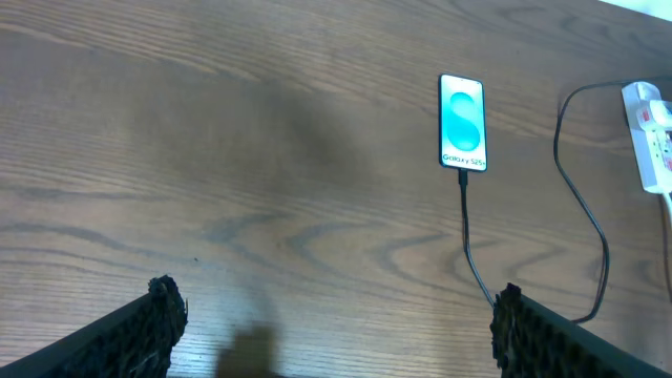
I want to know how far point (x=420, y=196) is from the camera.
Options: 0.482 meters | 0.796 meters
0.482 meters
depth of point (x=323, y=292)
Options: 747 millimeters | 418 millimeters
418 millimeters
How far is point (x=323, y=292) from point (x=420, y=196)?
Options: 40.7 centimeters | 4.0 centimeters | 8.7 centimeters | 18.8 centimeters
18.8 centimeters
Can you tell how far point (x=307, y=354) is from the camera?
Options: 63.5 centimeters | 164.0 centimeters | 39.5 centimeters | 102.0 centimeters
39.5 centimeters
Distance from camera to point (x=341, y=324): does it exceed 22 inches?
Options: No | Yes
No
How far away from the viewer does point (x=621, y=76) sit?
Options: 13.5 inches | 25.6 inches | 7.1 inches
25.6 inches
